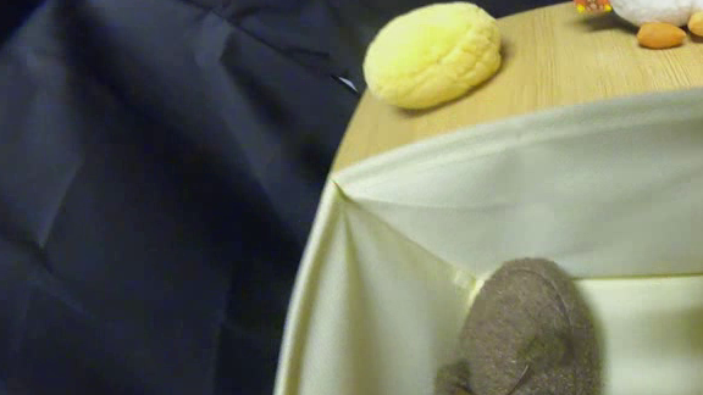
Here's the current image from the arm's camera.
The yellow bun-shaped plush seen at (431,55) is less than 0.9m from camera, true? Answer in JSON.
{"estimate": true}
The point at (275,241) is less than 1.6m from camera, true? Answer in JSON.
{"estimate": true}
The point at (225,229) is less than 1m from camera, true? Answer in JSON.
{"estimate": true}
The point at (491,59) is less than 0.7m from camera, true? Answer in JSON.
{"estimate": true}
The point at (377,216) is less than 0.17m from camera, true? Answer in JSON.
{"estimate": false}
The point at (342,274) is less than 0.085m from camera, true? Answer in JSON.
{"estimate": false}
